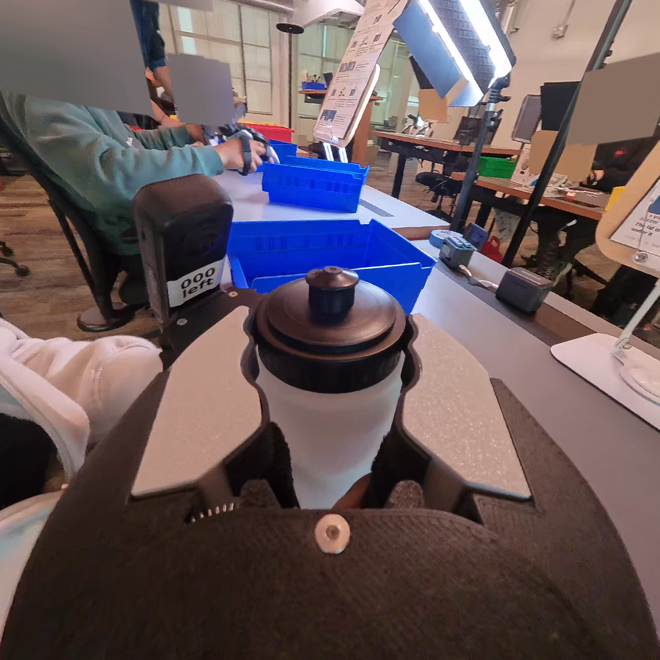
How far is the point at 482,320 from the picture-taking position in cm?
52.1

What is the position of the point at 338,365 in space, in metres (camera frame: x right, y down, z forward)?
(0.003, 0.013, 0.106)

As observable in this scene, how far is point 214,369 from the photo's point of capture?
9.1cm

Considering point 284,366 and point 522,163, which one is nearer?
point 284,366

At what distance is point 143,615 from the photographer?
4.1cm

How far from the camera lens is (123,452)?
0.067 m

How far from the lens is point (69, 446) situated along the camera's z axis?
0.169 m

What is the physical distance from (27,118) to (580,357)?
3.656 ft

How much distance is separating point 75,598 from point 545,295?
0.660 meters

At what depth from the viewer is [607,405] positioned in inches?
14.96

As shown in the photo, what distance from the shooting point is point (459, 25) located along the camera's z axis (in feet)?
2.018

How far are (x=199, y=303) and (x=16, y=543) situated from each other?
0.144 m

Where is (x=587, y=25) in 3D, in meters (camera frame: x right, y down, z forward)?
(3.136, -3.719, 3.569)

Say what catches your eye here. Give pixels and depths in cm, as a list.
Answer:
- blue bin (323, 253): 58.5 cm
- black lid (328, 336): 10.8 cm
- grey counter (551, 378): 41.1 cm
- pull spout (330, 291): 11.3 cm

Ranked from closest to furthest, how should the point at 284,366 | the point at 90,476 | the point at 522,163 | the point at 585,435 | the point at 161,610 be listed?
the point at 161,610, the point at 90,476, the point at 284,366, the point at 585,435, the point at 522,163

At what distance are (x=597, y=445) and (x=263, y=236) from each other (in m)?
0.549

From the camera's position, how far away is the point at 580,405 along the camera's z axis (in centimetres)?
37.6

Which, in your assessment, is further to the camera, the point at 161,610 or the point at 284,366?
the point at 284,366
